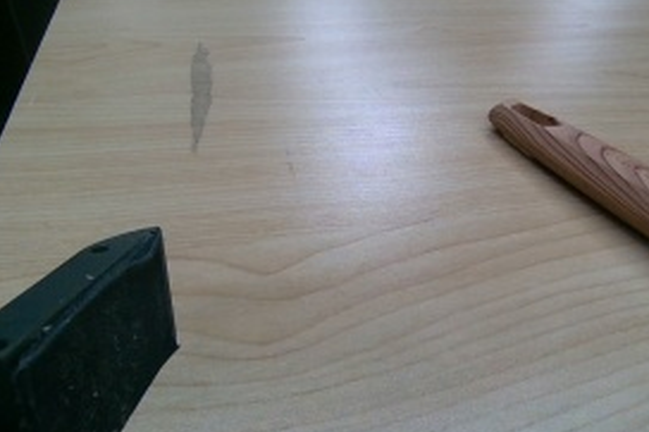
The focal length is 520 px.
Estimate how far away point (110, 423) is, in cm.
7.3
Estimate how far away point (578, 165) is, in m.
0.190
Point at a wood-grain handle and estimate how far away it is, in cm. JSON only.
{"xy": [647, 199], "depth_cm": 17.3}
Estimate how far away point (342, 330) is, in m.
0.145
